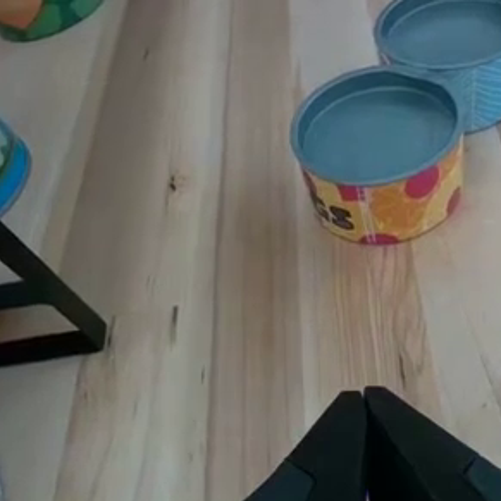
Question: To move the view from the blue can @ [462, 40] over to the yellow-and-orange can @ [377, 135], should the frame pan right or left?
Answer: Left

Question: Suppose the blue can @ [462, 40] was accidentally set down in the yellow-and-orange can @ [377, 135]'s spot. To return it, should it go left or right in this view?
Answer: Right

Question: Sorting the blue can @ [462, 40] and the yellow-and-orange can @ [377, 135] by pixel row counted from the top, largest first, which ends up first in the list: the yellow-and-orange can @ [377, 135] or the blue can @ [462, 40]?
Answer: The yellow-and-orange can

